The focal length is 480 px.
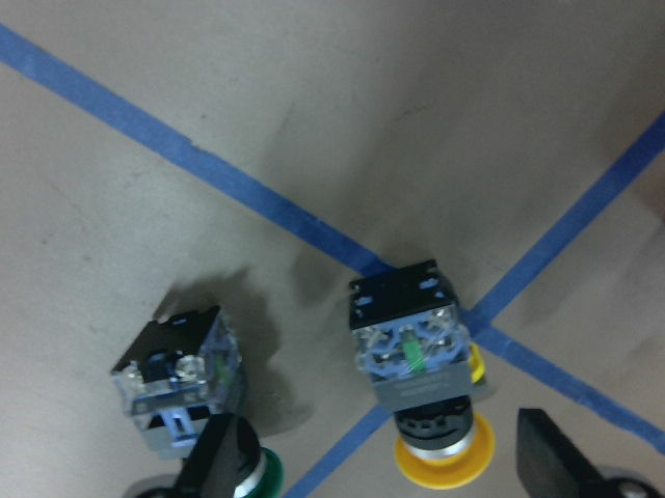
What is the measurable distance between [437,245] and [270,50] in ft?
0.278

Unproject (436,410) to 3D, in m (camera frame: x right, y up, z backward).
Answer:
(0.035, -0.057, -0.169)

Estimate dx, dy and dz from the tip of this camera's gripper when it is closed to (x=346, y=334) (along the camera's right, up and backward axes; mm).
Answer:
(-8, 24, -29)

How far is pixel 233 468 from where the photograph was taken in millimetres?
144

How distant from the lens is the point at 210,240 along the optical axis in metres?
0.168

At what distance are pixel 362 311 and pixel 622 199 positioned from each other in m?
0.096

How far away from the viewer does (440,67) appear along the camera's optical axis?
0.142m

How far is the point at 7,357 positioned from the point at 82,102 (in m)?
0.115

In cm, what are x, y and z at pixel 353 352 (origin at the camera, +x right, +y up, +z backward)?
(0.7, -4.2, -19.4)

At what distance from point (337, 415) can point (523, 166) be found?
128 millimetres

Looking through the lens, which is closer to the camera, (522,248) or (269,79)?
(269,79)

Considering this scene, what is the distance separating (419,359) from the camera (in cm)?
15.7

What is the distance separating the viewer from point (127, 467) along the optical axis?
225 mm

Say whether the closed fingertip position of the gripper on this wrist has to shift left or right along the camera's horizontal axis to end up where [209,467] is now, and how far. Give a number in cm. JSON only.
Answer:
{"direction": "left", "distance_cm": 4.3}

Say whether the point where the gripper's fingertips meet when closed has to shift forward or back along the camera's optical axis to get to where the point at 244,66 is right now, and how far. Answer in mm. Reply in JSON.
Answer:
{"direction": "back", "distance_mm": 19}

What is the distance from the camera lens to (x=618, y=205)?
16.3cm

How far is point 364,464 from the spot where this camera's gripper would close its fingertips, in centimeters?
7.8

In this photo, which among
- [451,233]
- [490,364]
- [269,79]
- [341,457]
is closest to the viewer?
[269,79]

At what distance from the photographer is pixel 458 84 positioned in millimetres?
144

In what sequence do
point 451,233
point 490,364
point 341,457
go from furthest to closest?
point 341,457
point 490,364
point 451,233

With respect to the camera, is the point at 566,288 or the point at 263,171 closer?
the point at 263,171

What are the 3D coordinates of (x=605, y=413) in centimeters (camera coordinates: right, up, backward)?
(11.8, -7.3, -21.0)

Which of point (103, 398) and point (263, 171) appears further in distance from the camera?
point (103, 398)

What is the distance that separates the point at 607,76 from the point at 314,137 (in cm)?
9.0

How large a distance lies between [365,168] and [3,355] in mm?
163

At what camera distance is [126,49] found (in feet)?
0.455

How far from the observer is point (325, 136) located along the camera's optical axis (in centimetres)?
15.1
